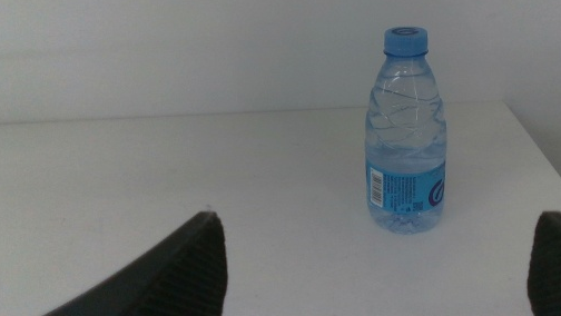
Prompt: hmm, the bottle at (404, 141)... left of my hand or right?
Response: right

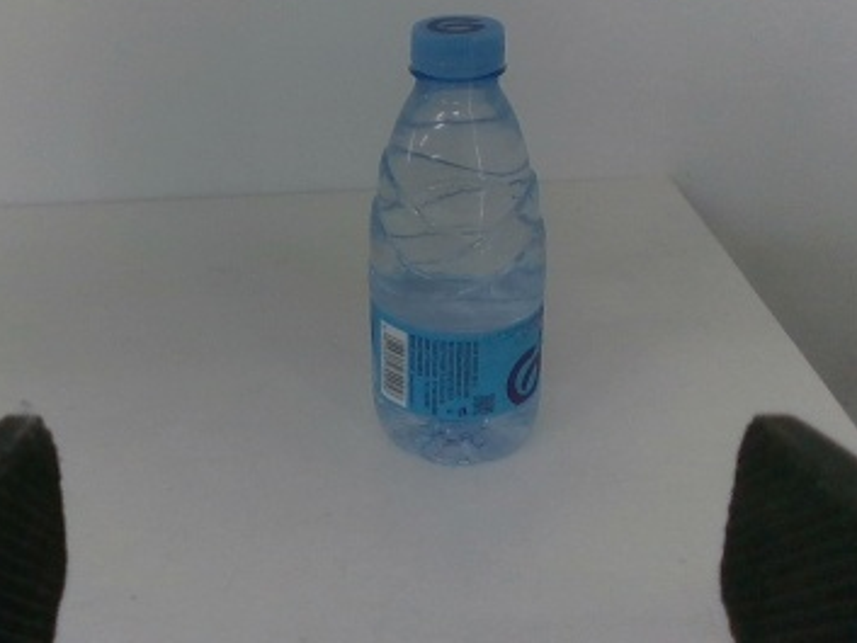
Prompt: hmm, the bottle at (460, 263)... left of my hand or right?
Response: right

